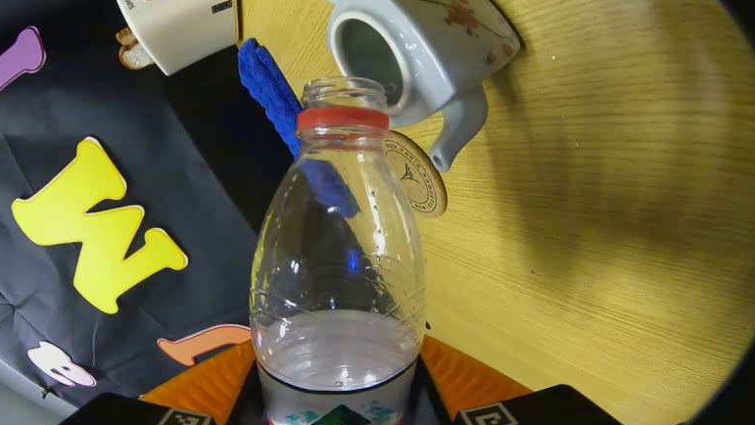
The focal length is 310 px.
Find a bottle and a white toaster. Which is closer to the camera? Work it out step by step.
Bottle: at (338, 256), depth ≈ 7.9 cm
White toaster: at (177, 6), depth ≈ 26.0 cm
Comparison: 7.9 < 26.0
Closer: bottle
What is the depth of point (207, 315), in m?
0.592
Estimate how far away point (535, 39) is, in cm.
10.2
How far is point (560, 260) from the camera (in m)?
0.180
